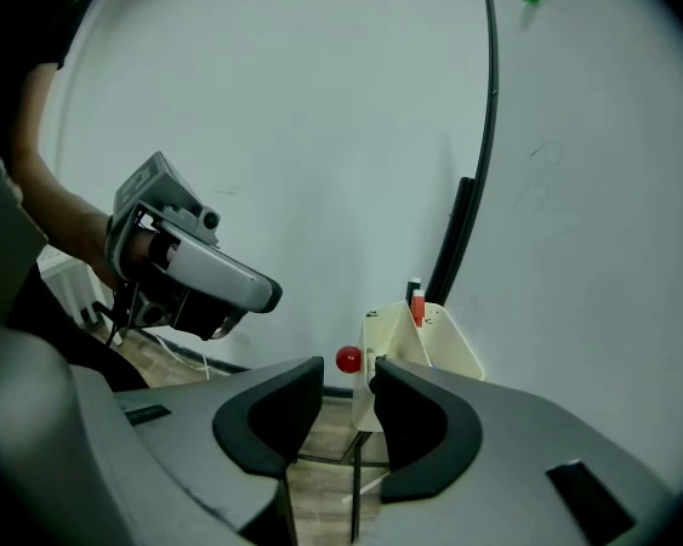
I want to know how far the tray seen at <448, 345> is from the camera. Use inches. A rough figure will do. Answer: Roughly 7 inches from the viewpoint.
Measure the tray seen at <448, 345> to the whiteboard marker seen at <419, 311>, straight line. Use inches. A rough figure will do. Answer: It comes to 2 inches.
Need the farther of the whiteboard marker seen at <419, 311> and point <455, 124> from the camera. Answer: Point <455, 124>.
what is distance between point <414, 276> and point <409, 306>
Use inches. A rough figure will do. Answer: Around 19 inches.
